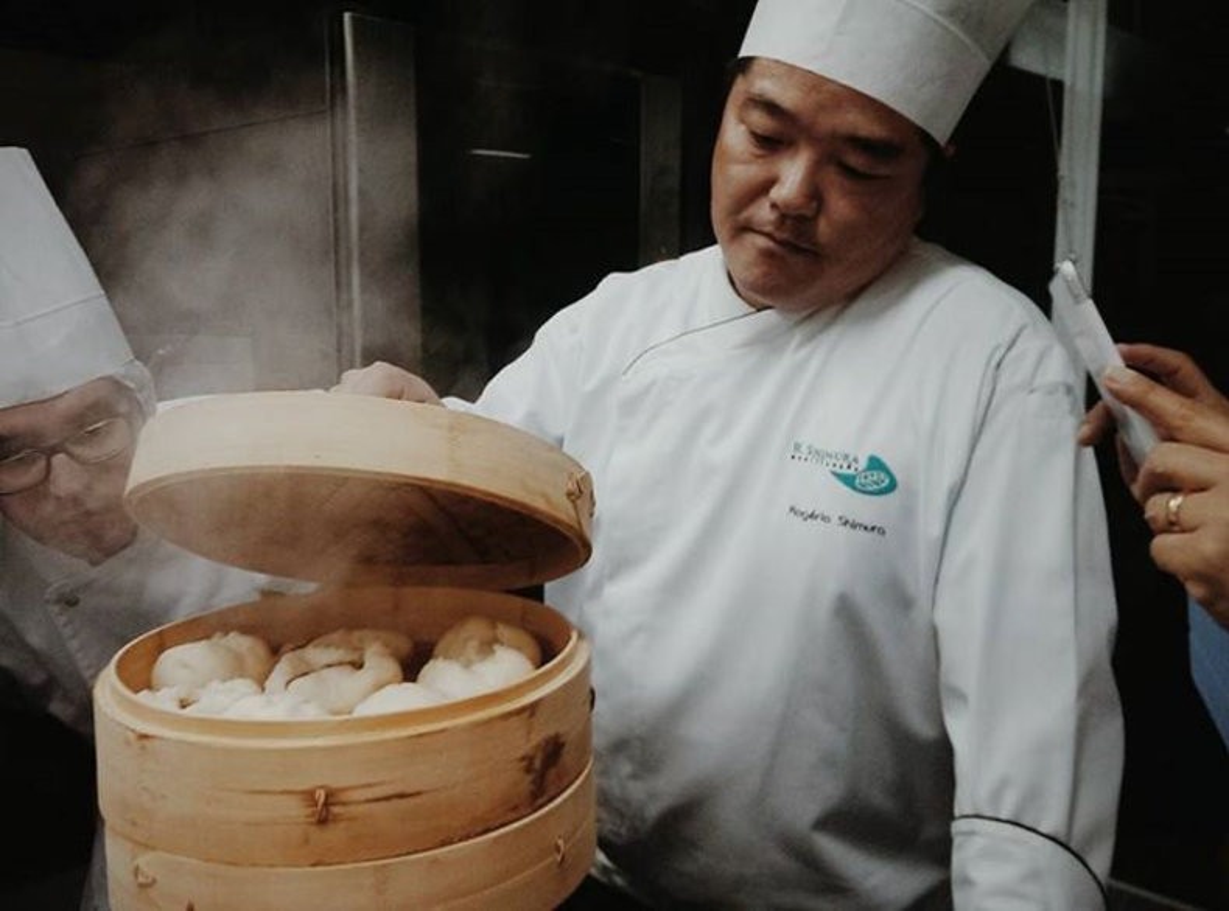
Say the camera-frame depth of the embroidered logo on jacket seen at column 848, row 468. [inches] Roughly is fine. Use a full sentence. The distance between the lens and the embroidered logo on jacket seen at column 848, row 468 is 43in.
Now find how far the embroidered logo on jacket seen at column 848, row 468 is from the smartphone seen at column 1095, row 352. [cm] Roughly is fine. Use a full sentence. The smartphone seen at column 1095, row 352 and the embroidered logo on jacket seen at column 848, row 468 sit about 19cm from each other.
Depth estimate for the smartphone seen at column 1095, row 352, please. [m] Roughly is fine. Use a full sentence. The range from the camera to the smartphone seen at column 1095, row 352 is 1.00m.
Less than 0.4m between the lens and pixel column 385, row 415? No.
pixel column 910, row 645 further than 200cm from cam No.
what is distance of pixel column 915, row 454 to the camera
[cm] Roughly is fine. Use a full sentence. From where the picture was taken, pixel column 915, row 454 is about 107cm away.
